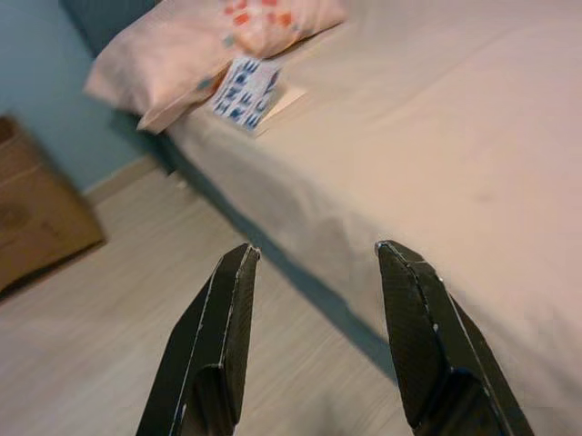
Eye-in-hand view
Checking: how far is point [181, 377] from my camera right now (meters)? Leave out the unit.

0.066

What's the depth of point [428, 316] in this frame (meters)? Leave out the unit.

0.077

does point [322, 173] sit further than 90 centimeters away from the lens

no

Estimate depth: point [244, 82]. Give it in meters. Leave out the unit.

0.779

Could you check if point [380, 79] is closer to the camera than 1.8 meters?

yes

